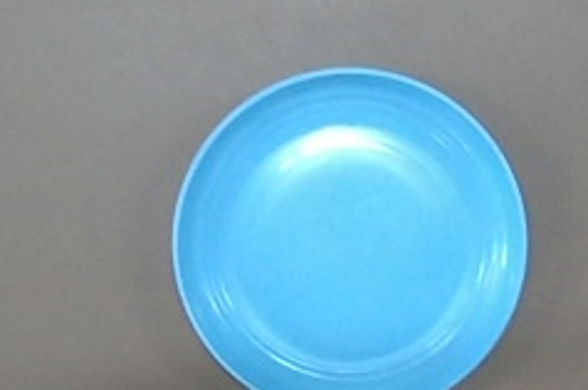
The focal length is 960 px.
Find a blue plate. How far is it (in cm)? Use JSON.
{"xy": [352, 211], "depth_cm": 55.2}
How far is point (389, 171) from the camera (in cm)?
54.9
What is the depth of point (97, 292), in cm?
56.5
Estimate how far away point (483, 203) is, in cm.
54.3
